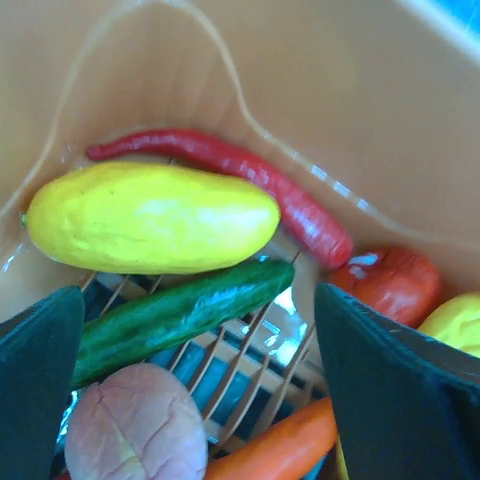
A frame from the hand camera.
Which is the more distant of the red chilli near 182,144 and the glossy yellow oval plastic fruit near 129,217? red chilli
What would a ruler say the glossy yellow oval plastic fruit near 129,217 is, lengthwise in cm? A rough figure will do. 12
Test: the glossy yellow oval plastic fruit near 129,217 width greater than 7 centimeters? No.
